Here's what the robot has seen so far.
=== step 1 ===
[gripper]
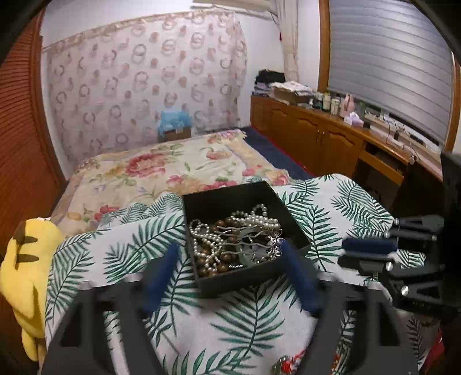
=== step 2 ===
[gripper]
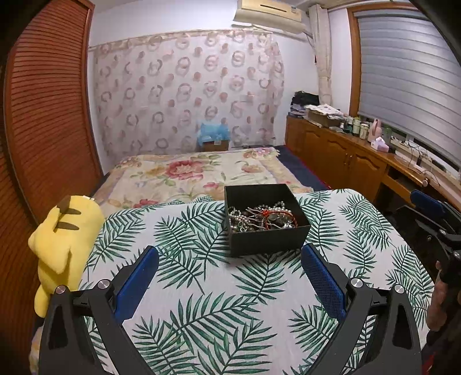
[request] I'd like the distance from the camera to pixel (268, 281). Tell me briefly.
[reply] About 23.6 cm.
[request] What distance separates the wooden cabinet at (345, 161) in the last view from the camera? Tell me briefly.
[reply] Somewhere near 131.1 cm.
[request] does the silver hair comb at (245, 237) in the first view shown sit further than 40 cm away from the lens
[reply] no
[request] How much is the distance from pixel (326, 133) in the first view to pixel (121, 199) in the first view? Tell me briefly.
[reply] approx 149.8 cm
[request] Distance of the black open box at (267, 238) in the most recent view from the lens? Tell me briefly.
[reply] The depth is 25.6 cm.
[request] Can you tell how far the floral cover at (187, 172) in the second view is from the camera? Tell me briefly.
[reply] It's roughly 115.2 cm from the lens.
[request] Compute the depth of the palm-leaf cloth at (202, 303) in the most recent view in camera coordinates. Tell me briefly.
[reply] The depth is 20.7 cm.
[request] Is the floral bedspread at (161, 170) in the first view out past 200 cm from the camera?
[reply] no
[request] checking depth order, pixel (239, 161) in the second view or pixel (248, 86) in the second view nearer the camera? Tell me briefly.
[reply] pixel (239, 161) in the second view
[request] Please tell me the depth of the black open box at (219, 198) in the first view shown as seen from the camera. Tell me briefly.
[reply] 25.8 cm.
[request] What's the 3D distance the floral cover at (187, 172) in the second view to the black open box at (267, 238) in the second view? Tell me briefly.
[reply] About 98.2 cm, straight-line.
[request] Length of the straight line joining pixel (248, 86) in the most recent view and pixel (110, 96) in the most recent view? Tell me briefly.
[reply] roughly 165.8 cm
